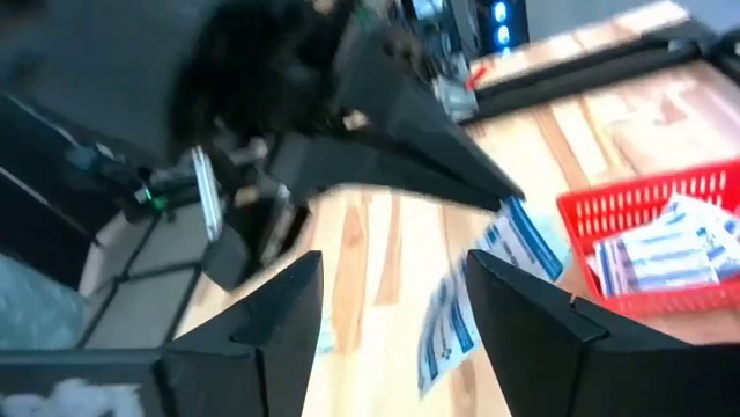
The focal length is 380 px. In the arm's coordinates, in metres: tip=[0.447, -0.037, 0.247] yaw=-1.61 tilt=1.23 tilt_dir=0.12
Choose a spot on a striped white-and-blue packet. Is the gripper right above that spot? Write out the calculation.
Striped white-and-blue packet: at (523, 239)
Spot straight below the gripper: (434, 322)
Offset right in the picture ≈ 0.035 m
Offset up in the picture ≈ 0.010 m
Picture right, in the arm's axes = (cos(yaw), sin(yaw)) = (cos(-1.61), sin(-1.61)) = (-0.039, -0.999)
Picture up, in the arm's axes = (-sin(yaw), cos(yaw)) = (0.999, -0.039)
Move = offset right · picture right + offset up · picture up = 0.035 · (-0.039, -0.999) + 0.010 · (0.999, -0.039) = (0.009, -0.035) m
Goal = tip + move = (0.447, -0.037) + (0.009, -0.035) = (0.456, -0.072) m
Length of the move = √(0.009² + (-0.035)²) = 0.036 m
Lined up (within 0.02 m)? 0.036 ≥ 0.02, so no
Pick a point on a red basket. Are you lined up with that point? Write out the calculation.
Red basket: at (605, 210)
Spot straight below the gripper: (434, 322)
Offset right in the picture ≈ 0.135 m
Offset up in the picture ≈ 0.190 m
Picture right, in the arm's axes = (cos(yaw), sin(yaw)) = (cos(-1.61), sin(-1.61)) = (-0.039, -0.999)
Picture up, in the arm's axes = (-sin(yaw), cos(yaw)) = (0.999, -0.039)
Move = offset right · picture right + offset up · picture up = 0.135 · (-0.039, -0.999) + 0.190 · (0.999, -0.039) = (0.185, -0.142) m
Goal = tip + move = (0.447, -0.037) + (0.185, -0.142) = (0.632, -0.179) m
Length of the move = √(0.185² + (-0.142)²) = 0.233 m
Lined up (within 0.02 m)? 0.233 ≥ 0.02, so no
